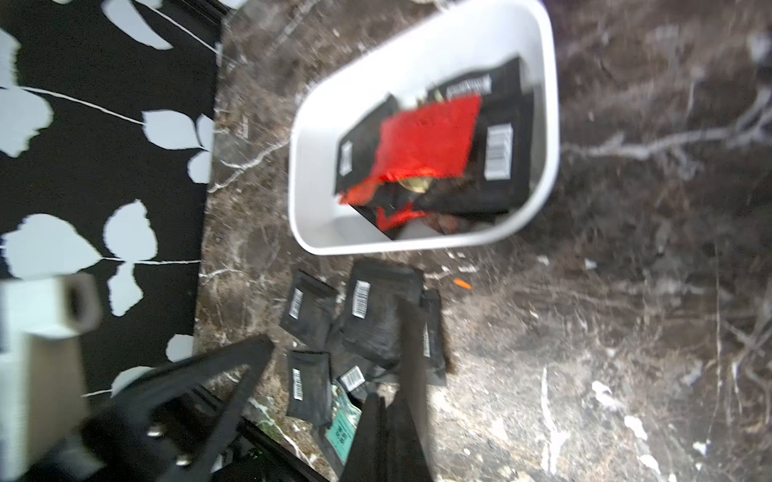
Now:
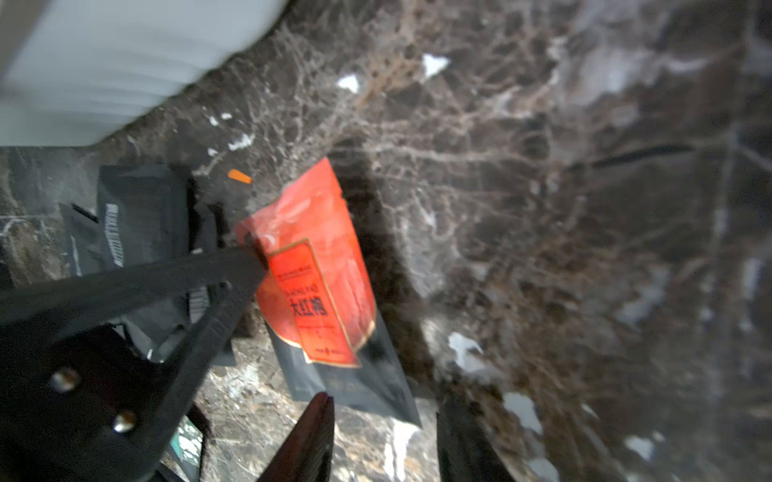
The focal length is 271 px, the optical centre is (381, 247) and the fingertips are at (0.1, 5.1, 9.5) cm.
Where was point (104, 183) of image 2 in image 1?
[359, 269]
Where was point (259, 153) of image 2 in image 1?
[480, 276]
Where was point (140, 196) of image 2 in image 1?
[390, 282]
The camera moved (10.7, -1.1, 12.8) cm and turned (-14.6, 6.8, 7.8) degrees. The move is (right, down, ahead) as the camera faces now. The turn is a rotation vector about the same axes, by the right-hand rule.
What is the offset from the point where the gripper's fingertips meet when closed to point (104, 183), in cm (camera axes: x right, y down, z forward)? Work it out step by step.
Match in image 1: (359, 269)
Lens distortion: small
Corrected for the turn = (359, 269) rotated by (14.6, -6.8, -7.8) degrees = (324, 204)
Disparity in x = 324 - 104 = 220 px
Pixels from centre = 324 - 381 = -57 px
Depth = (focal length × move right - pixels from centre × move ahead) / disparity = (271 × 10.7 - (-57) × 12.8) / 220 = (2899.7 - (-729.6)) / 220 = 3629.3 / 220 = 16.5 cm
Right of the camera ≈ -17.0 cm
Down from the camera ≈ -3.6 cm
From the fingertips = (right, down, depth) - fingertips = (-17.0, -3.6, 16.5) - (0.1, 5.1, 9.5) = (-17.1, -8.7, 7.0) cm
Between the fingers? no
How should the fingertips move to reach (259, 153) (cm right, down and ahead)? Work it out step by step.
Match in image 1: (480, 276)
Lens distortion: small
Corrected for the turn = (480, 276) rotated by (14.6, -6.8, -7.8) degrees = (444, 196)
Disparity in x = 444 - 259 = 185 px
Pixels from centre = 444 - 381 = 63 px
Depth = (focal length × move right - pixels from centre × move ahead) / disparity = (271 × 10.7 - 63 × 12.8) / 185 = (2899.7 - 806.4) / 185 = 2093.3 / 185 = 11.3 cm
Right of the camera ≈ -5.1 cm
Down from the camera ≈ -3.7 cm
From the fingertips = (right, down, depth) - fingertips = (-5.1, -3.7, 11.3) - (0.1, 5.1, 9.5) = (-5.2, -8.8, 1.8) cm
Between the fingers? no
